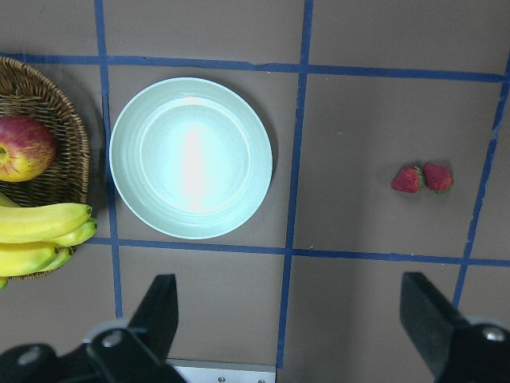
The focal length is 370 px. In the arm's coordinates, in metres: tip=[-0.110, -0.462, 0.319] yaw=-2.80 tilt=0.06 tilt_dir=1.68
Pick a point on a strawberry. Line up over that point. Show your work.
Strawberry: at (408, 181)
Going straight down, the gripper lands at: (279, 153)
Error right in the image ≈ 0.154 m
Error up in the image ≈ -0.032 m
Image right, in the arm's axes = (cos(yaw), sin(yaw)) = (cos(-2.80), sin(-2.80)) = (-0.942, -0.335)
Image up, in the arm's axes = (-sin(yaw), cos(yaw)) = (0.335, -0.942)
Move = error right * image right + error up * image up = 0.154 * (-0.942, -0.335) + (-0.032) * (0.335, -0.942) = (-0.156, -0.021) m
Goal = tip + move = (-0.110, -0.462) + (-0.156, -0.021) = (-0.266, -0.483) m
Distance to move = sqrt((-0.156)^2 + (-0.021)^2) = 0.157 m
Lined up already (within 0.02 m)? 0.157 >= 0.02, so no
